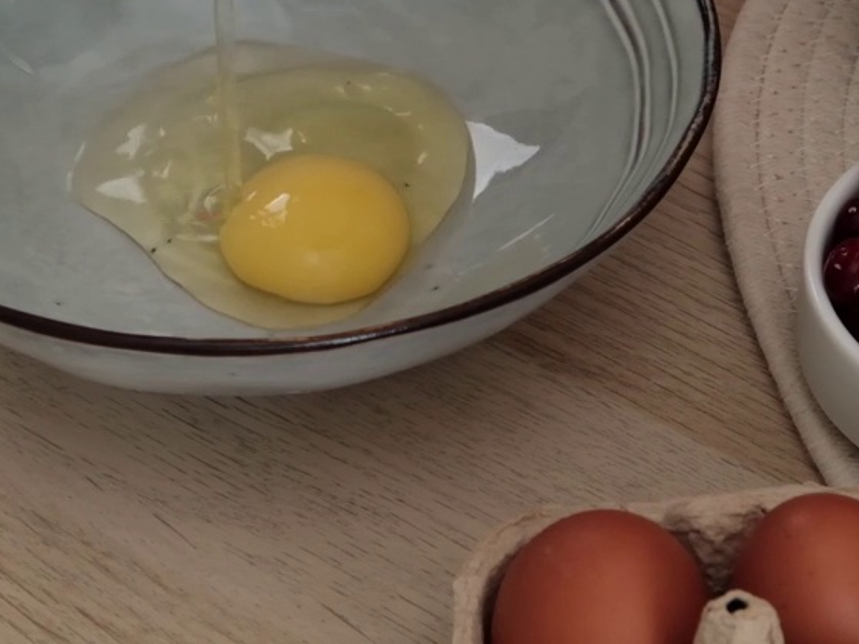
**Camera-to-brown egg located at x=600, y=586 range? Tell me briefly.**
Depth: 18.7 inches.

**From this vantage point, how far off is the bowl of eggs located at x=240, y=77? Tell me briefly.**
26.0 inches or so.

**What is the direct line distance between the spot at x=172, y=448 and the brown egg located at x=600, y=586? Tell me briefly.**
Just about 5.2 inches.

